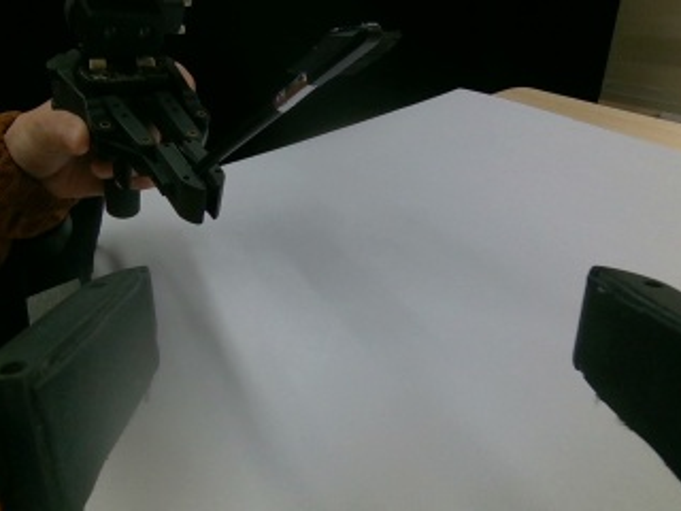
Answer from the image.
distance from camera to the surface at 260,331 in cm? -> 30.2
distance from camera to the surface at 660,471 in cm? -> 19.3
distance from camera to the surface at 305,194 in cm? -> 45.3
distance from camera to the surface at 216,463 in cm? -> 22.7
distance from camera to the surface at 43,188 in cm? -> 29.9
